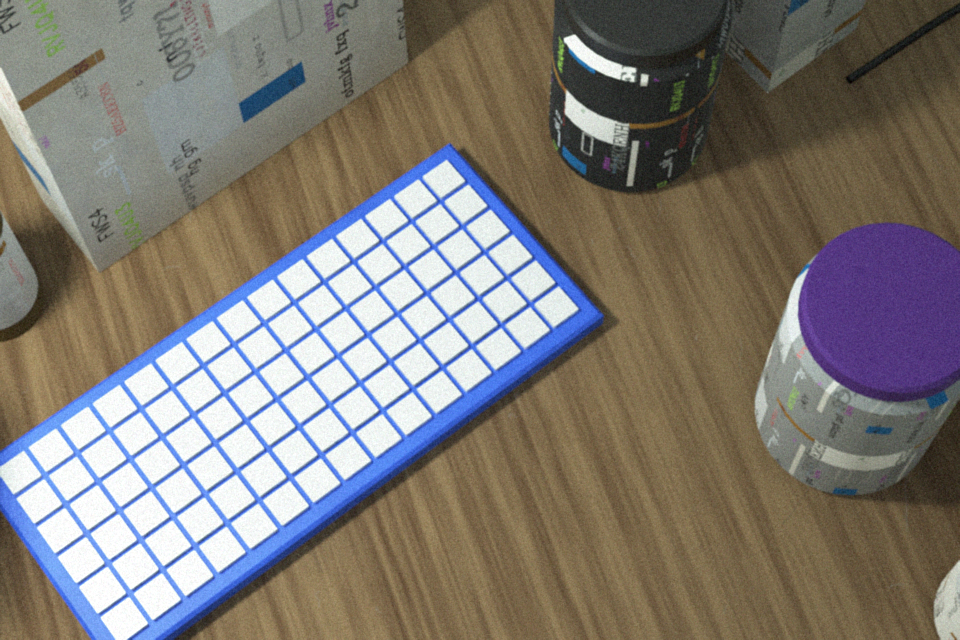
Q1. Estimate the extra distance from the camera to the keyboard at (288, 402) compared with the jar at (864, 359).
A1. 12.4 cm

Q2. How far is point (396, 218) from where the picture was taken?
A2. 93.9 cm

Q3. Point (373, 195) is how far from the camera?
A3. 95.0 cm

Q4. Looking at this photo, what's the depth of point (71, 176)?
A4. 85.9 cm

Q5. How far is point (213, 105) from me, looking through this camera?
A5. 89.5 cm

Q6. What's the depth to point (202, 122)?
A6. 90.0 cm

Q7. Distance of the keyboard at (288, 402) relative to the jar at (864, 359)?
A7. 29.2 cm

